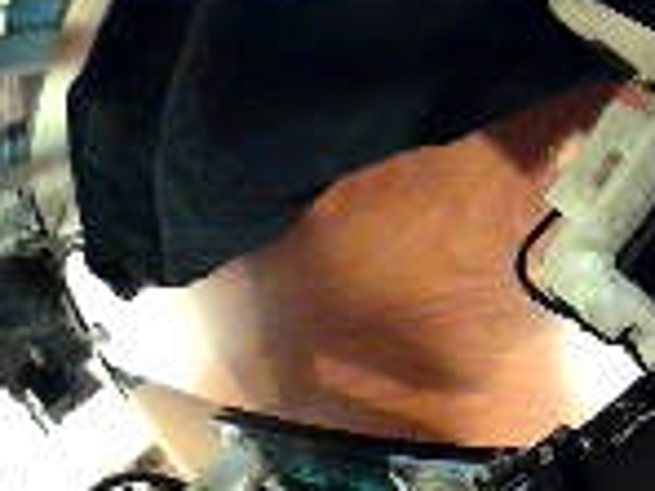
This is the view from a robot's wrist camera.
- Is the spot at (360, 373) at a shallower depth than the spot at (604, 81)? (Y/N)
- N
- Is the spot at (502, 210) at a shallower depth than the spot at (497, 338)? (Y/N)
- Y
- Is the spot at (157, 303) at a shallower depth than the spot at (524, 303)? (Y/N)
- N
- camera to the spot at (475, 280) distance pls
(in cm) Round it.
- 16 cm
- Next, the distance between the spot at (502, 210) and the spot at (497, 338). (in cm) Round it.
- 8 cm
